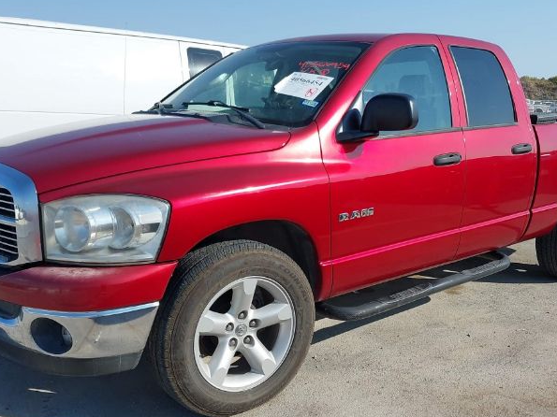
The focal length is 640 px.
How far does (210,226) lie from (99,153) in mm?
596

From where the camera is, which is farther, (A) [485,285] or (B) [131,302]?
(A) [485,285]

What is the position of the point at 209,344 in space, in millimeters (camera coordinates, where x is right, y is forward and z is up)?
(-361, 3347, -710)

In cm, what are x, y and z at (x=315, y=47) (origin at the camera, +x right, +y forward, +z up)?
(23, 403, 101)

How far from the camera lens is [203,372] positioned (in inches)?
117

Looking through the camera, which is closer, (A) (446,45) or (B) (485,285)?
(A) (446,45)

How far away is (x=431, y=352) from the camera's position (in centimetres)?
389

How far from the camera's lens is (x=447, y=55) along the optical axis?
4220mm

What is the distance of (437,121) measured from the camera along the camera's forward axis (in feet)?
13.1

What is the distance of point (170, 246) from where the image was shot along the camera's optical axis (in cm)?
279

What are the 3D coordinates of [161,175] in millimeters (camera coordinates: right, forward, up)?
(-509, 2828, 144)

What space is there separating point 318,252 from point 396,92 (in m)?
1.20

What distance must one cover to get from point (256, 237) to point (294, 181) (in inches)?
15.1

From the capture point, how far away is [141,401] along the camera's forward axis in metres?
3.28

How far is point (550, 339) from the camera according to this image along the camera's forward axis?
161 inches

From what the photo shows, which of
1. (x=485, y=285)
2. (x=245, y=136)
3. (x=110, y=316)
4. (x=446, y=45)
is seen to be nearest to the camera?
(x=110, y=316)

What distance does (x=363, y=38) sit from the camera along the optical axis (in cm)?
397

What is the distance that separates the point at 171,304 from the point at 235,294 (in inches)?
13.9

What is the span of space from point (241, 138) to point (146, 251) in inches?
30.2

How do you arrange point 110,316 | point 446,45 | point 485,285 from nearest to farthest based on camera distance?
point 110,316 < point 446,45 < point 485,285

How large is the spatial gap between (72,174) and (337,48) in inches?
74.1

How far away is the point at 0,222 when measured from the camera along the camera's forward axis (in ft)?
9.36
